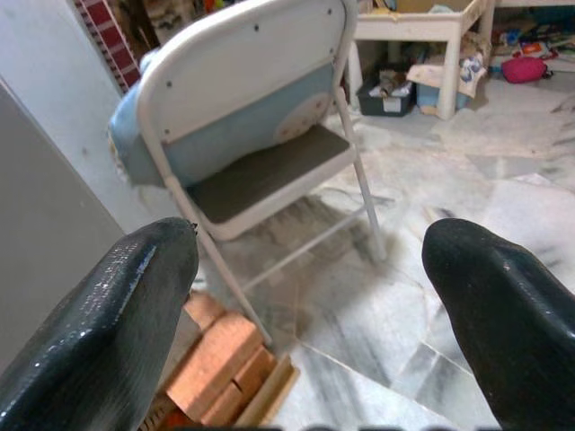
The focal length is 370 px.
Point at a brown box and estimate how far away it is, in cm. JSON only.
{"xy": [232, 340], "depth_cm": 74.3}
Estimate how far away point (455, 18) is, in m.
1.23
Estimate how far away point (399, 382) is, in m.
0.80
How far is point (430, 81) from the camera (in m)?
1.45
